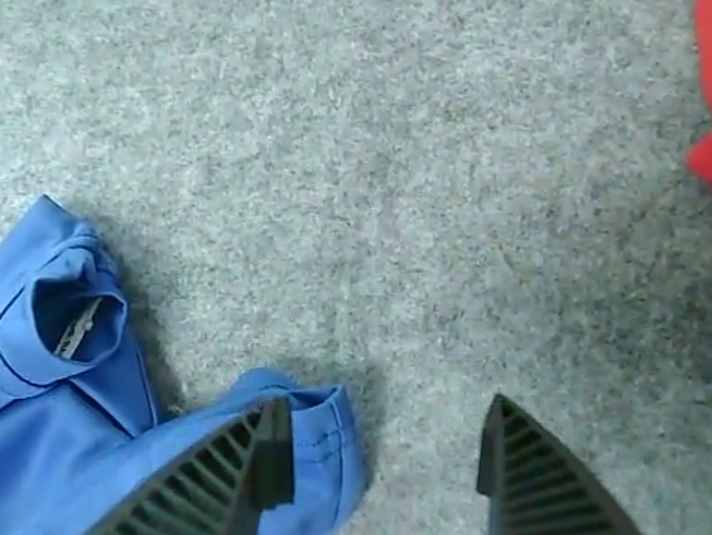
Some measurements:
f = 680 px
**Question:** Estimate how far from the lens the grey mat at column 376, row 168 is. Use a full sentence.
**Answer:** The grey mat at column 376, row 168 appears at a camera distance of 26.6 cm.

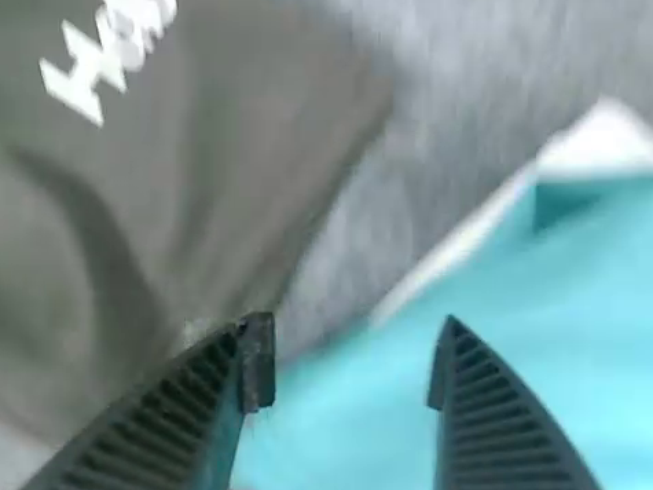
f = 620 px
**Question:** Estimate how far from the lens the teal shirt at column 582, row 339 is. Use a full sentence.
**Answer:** The teal shirt at column 582, row 339 appears at a camera distance of 19.1 cm.

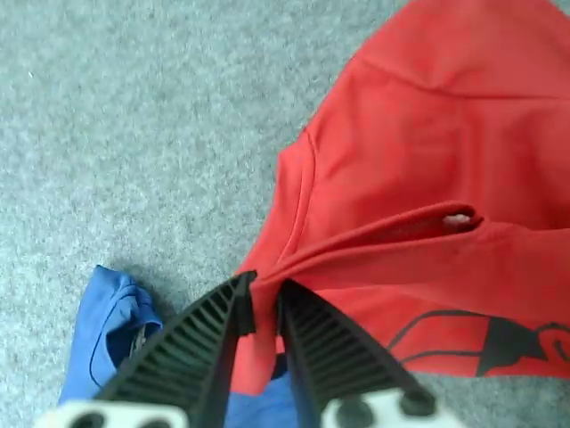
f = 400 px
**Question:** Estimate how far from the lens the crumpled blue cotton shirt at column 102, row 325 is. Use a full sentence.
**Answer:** The crumpled blue cotton shirt at column 102, row 325 appears at a camera distance of 24.0 cm.

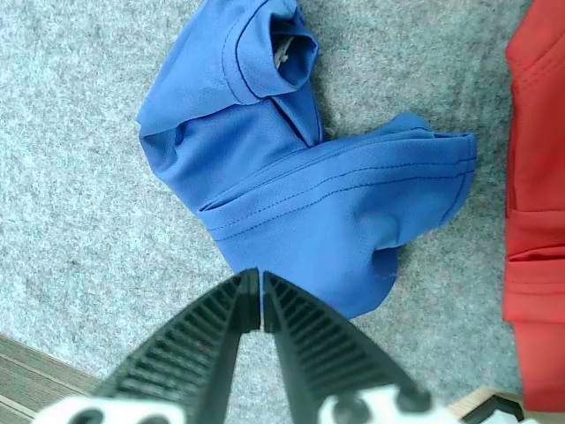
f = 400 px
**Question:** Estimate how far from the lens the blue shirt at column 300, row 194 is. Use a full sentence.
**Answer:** The blue shirt at column 300, row 194 appears at a camera distance of 19.2 cm.

